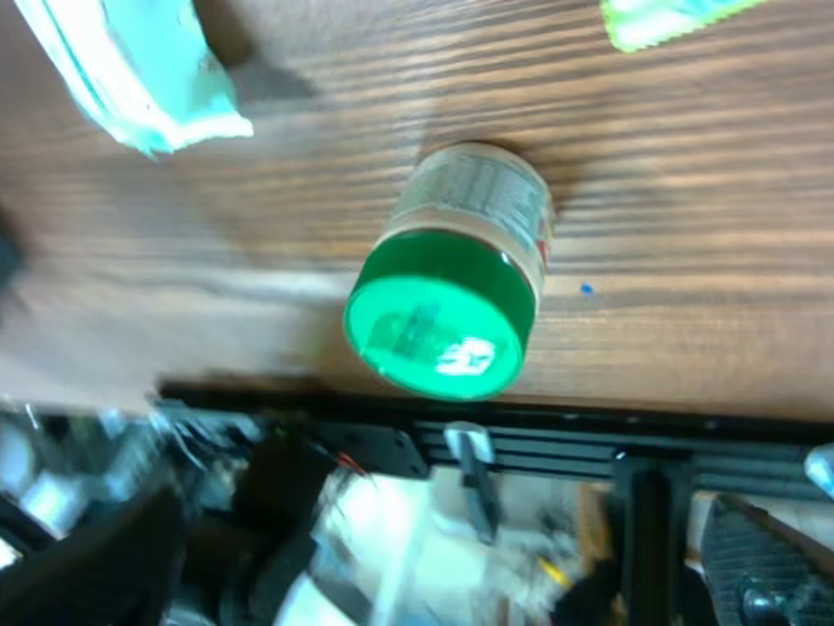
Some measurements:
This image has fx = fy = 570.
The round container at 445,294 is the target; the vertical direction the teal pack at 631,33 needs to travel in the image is down.
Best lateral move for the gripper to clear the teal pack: left.
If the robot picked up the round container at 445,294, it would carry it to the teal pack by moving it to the right in the frame.
